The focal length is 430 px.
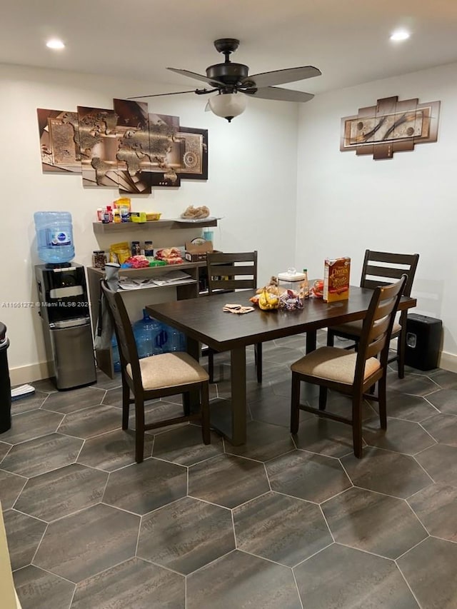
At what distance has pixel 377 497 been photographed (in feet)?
7.15

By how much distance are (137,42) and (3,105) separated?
1182 millimetres

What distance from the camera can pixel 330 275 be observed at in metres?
2.86

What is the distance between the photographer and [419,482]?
2.30 metres

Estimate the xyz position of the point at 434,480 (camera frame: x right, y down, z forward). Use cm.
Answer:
(110, 94, 231)

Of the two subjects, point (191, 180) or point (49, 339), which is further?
point (191, 180)

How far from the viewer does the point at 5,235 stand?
337 cm

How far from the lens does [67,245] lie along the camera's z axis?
3.41 meters

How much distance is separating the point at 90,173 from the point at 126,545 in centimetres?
283

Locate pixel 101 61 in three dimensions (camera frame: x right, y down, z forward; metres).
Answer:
(-0.92, -1.77, 3.16)

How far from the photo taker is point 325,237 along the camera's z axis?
4730 mm

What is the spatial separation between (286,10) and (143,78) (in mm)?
1697

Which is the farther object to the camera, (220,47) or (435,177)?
(435,177)

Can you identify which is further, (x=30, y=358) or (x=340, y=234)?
(x=340, y=234)

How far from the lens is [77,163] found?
3547 millimetres

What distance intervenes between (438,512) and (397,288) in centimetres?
114

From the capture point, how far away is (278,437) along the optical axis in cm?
274

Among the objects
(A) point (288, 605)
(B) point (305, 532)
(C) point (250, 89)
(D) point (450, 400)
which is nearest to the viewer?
(A) point (288, 605)

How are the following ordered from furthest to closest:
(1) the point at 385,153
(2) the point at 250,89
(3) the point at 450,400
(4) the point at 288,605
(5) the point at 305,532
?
(1) the point at 385,153
(3) the point at 450,400
(2) the point at 250,89
(5) the point at 305,532
(4) the point at 288,605

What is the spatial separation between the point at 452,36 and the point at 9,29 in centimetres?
272

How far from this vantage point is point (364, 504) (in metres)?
2.13

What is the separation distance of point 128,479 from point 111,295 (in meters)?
1.01

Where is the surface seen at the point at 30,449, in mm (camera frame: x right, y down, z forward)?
(-1221, 893, 2672)
